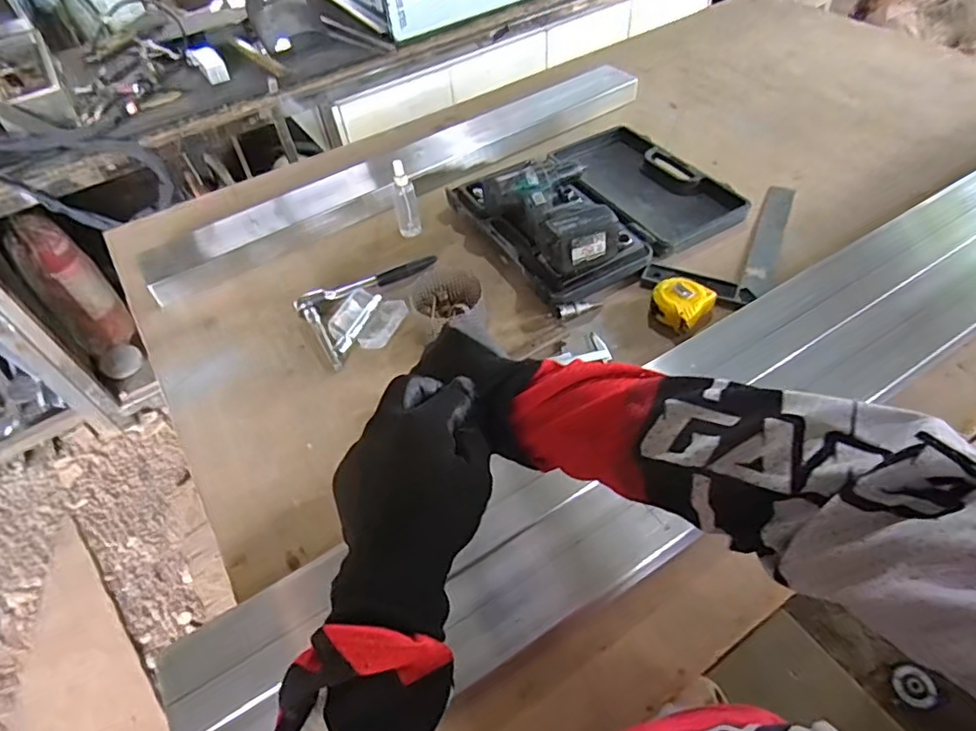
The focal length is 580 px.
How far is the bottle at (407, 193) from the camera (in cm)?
102.9
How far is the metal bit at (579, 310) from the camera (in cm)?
90.9
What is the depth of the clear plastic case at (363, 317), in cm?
90.6
